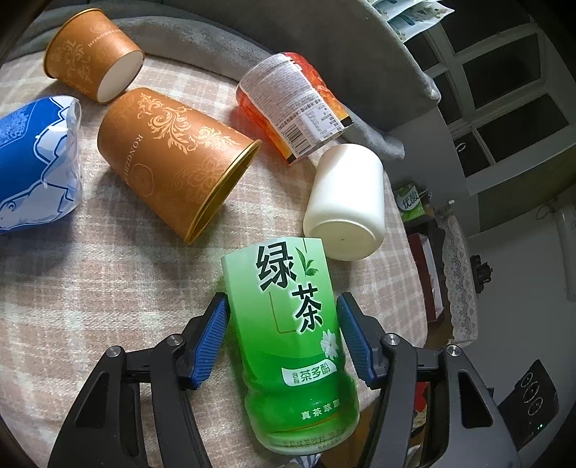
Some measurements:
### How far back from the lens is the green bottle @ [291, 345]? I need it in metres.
0.090 meters

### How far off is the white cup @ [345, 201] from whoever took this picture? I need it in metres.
0.159 meters

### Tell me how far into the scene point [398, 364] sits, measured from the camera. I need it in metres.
0.061 meters

